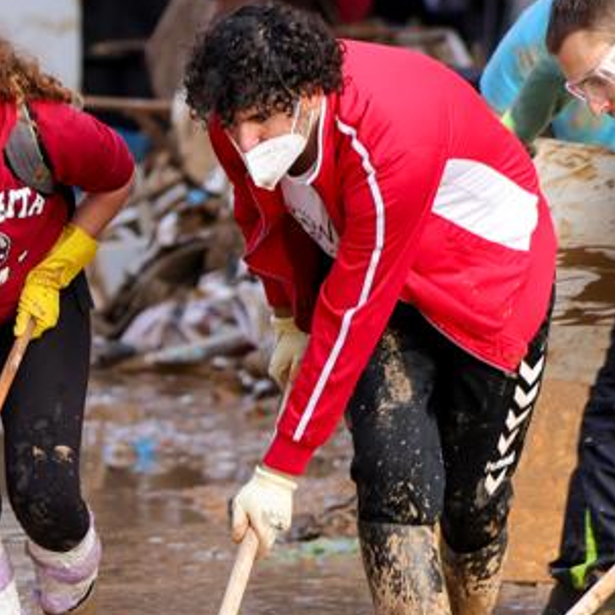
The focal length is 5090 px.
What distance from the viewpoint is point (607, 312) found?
11979mm

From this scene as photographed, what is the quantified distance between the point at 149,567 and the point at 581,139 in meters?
2.18

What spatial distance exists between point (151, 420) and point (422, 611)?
31.3ft

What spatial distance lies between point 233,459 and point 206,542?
2.83 metres

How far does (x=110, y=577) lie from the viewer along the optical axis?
13483mm

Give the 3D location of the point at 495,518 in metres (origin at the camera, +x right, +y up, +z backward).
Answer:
(0.36, -0.41, -9.80)

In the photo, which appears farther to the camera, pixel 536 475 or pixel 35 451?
pixel 536 475

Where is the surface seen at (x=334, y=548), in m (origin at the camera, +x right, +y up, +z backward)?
(0.08, -0.66, -13.97)

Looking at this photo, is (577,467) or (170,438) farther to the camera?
(170,438)

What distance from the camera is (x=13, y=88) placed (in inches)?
376

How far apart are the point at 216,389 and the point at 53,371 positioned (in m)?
9.98

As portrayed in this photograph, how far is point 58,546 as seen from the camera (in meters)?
9.89

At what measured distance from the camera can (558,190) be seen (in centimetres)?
1173

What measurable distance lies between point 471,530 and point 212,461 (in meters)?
7.31

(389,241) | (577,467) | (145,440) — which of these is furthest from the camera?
(145,440)

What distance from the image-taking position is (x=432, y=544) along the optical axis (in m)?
9.31

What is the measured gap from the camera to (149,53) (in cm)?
3013

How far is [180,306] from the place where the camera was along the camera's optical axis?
2156 cm

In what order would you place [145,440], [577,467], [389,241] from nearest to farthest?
[389,241] → [577,467] → [145,440]

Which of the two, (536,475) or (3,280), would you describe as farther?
(536,475)

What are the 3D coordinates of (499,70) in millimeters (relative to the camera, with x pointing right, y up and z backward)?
(428, 528, -11329)

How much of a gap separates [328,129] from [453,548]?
5.12 ft

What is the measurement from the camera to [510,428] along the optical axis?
959 cm
